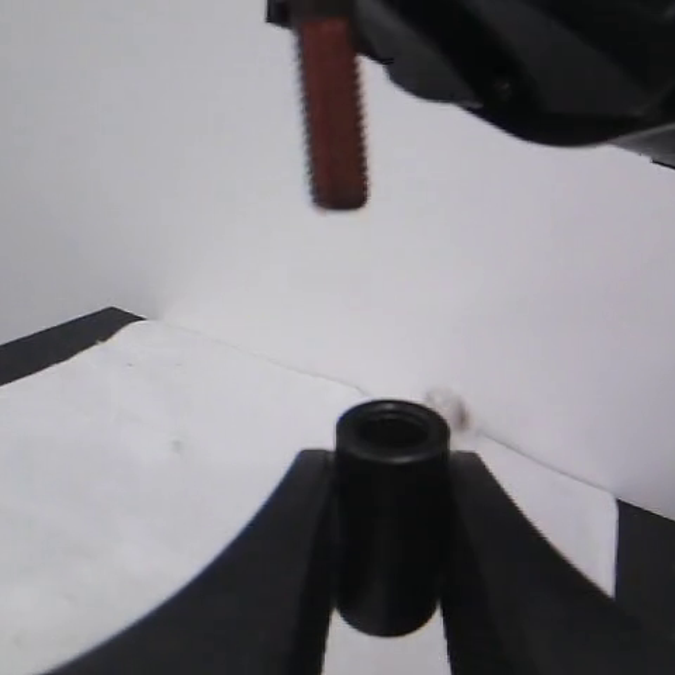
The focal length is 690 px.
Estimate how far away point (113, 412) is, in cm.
68.6
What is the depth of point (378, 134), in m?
0.69
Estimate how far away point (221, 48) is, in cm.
71.4
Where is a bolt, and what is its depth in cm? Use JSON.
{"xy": [331, 118], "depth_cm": 9.8}
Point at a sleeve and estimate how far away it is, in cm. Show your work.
Pixel: (394, 540)
Opposite edges: (393, 400), (393, 636)
Span in the image = 636 − 400 = 236 px
Actual span ≈ 3.7 cm
Depth = focal length × actual span / span in the image = 690 × 3.7 / 236 = 10.8 cm
